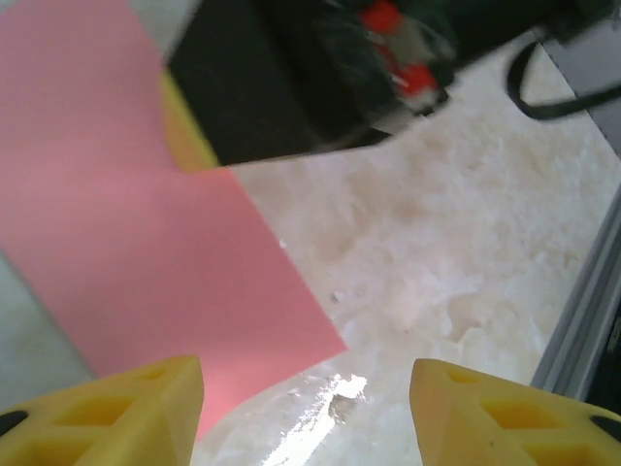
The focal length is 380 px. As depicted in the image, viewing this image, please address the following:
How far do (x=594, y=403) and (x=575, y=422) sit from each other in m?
0.313

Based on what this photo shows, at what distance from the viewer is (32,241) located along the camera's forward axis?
6.12 inches

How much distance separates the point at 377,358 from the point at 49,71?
0.222 m

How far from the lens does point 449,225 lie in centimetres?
27.6

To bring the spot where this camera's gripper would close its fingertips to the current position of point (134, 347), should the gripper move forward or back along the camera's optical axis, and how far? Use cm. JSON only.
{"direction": "forward", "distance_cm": 6.9}

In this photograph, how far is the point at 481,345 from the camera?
0.258 m

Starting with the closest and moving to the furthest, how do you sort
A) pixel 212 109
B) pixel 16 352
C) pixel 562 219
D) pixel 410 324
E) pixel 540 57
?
pixel 212 109
pixel 16 352
pixel 410 324
pixel 562 219
pixel 540 57

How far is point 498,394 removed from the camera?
0.232 feet

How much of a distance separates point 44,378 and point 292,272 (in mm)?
118

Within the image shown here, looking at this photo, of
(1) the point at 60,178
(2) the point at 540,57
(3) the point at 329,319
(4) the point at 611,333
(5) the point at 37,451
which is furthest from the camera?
(2) the point at 540,57

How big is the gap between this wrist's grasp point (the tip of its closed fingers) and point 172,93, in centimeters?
8.7

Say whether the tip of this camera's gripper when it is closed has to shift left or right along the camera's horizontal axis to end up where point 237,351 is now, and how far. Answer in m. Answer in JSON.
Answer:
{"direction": "left", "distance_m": 0.033}

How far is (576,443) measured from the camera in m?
0.057

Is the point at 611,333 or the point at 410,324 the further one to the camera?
the point at 611,333

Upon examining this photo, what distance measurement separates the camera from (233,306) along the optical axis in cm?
18.7

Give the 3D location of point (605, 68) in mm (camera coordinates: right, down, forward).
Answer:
(373, -208, 468)

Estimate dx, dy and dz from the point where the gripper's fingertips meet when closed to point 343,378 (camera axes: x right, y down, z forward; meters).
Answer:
(0.020, 0.041, 0.109)

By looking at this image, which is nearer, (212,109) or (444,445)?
(444,445)

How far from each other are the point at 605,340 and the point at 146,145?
37.8cm

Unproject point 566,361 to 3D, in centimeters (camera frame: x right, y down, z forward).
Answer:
(20.4, 9.8, 29.4)

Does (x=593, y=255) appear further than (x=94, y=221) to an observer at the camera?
Yes

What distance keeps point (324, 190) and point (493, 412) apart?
17.4 cm

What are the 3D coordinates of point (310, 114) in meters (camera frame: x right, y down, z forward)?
(0.002, -0.031, 0.096)

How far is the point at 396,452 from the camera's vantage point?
205 millimetres

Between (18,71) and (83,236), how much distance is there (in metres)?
0.082

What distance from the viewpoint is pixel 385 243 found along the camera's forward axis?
0.798 feet

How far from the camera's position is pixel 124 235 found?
0.173 m
